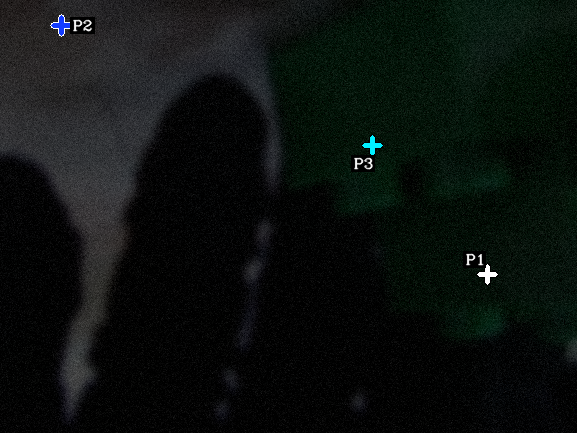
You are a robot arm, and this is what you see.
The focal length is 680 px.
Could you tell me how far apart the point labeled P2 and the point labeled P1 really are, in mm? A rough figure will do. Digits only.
58
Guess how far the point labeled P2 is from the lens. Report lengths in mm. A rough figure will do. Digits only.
73
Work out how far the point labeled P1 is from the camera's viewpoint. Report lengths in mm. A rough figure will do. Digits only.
84
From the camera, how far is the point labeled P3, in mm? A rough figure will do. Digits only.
78
